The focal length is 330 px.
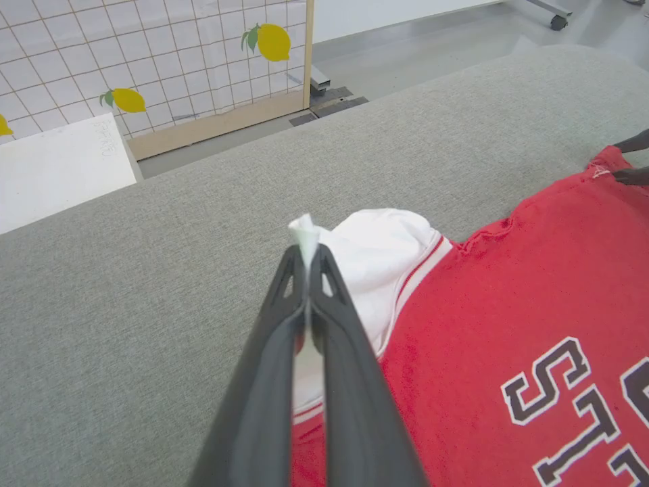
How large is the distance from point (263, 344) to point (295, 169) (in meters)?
0.23

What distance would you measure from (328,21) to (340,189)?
0.89m

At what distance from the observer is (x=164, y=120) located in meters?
0.71

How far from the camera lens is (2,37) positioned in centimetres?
44.3

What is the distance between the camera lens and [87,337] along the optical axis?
18.8 centimetres

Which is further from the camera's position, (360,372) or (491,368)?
(491,368)

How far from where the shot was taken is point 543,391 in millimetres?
197

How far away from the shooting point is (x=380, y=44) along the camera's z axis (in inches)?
43.45

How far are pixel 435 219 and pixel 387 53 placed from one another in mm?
1067

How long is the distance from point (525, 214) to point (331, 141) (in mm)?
176

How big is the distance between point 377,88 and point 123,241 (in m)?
0.96

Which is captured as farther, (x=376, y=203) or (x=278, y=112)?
(x=278, y=112)

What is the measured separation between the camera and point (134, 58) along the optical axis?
58.0 cm

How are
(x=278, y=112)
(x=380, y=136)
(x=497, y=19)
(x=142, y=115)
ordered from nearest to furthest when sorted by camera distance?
1. (x=380, y=136)
2. (x=142, y=115)
3. (x=278, y=112)
4. (x=497, y=19)

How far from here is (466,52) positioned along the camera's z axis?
1.16 m

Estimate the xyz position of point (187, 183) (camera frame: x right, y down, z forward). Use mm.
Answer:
(-118, -52, 274)

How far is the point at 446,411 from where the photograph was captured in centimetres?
18.5

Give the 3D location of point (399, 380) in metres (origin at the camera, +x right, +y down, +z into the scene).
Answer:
(0.042, 0.077, 0.190)

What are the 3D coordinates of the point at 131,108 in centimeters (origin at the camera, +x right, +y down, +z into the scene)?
(-40.6, -28.5, 64.6)

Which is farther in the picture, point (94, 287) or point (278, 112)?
point (278, 112)

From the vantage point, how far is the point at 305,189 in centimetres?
27.0

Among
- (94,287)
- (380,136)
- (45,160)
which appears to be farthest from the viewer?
(45,160)

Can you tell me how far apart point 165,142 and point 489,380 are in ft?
2.61
